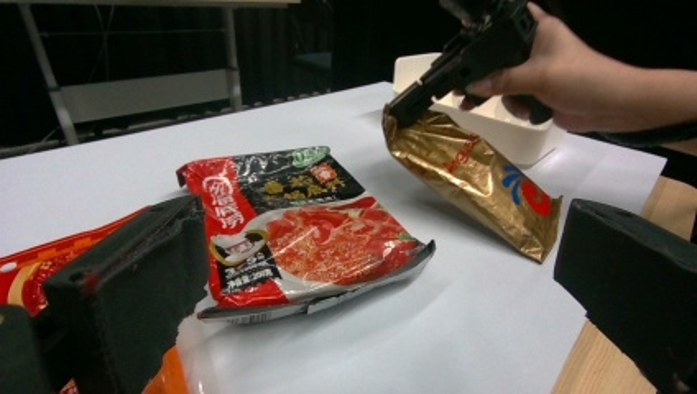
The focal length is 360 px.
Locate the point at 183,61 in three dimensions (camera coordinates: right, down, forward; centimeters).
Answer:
(-89.2, -73.4, 191.1)

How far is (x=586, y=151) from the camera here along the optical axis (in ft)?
1.63

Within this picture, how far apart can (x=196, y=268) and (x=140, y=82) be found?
71.73 inches

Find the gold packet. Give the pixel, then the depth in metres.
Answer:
(475,176), 0.312 metres

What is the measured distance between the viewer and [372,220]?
0.849 feet

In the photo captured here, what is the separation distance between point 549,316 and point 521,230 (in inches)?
2.97

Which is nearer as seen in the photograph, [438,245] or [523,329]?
[523,329]

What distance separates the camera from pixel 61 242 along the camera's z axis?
244 millimetres

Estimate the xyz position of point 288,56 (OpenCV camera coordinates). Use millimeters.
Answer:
(-438, -1024, 2583)

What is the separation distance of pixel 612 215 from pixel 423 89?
256mm

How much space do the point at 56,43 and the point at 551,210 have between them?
1.96m

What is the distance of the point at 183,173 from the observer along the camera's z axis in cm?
31.2

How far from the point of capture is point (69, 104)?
4.682 feet

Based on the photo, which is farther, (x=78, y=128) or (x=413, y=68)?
(x=78, y=128)

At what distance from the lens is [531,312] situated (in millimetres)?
240

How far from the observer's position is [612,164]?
18.34 inches

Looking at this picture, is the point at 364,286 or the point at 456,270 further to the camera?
the point at 456,270

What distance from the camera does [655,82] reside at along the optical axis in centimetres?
25.5
